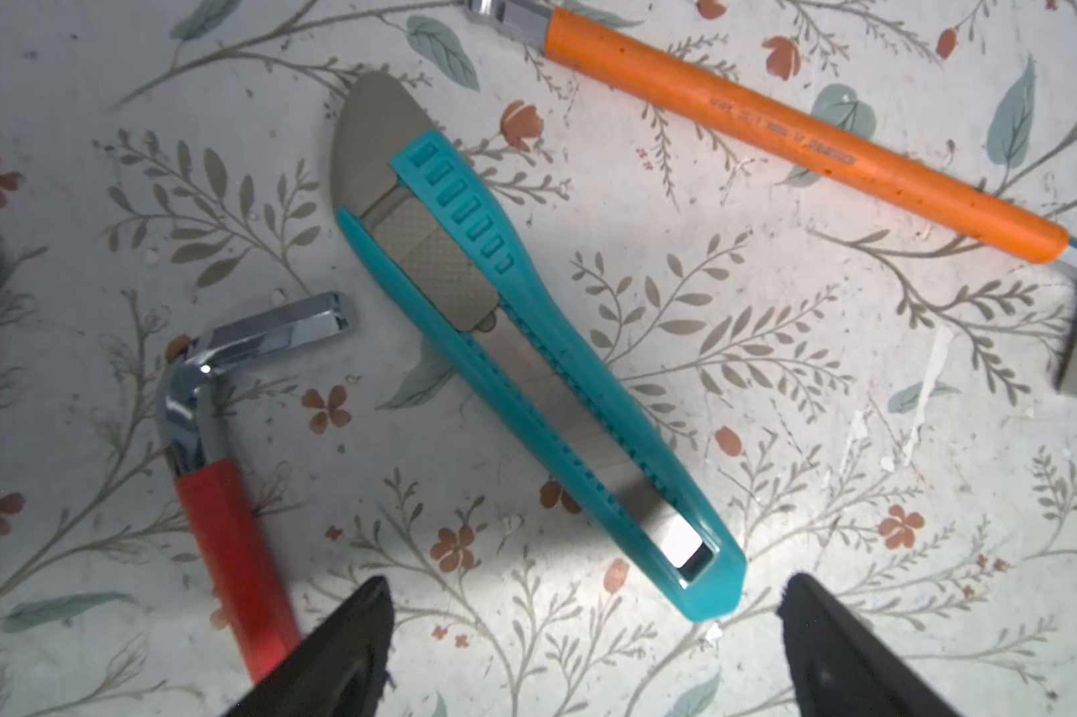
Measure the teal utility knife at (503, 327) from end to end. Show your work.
True span ≈ 15.7 cm
Opposite edges: (340, 116), (725, 613)
Apparent span = sqrt((725 - 340)^2 + (613 - 116)^2) = 629 px
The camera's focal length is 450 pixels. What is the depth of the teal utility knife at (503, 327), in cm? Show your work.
Depth = focal length * true span / apparent span = 450 * 15.7 / 629 = 11.2 cm
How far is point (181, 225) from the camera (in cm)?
11.4
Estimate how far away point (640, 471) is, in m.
0.12
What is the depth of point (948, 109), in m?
0.14
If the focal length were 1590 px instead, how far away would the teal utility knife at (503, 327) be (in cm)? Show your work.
Depth = focal length * true span / apparent span = 1590 * 15.7 / 629 = 39.7 cm
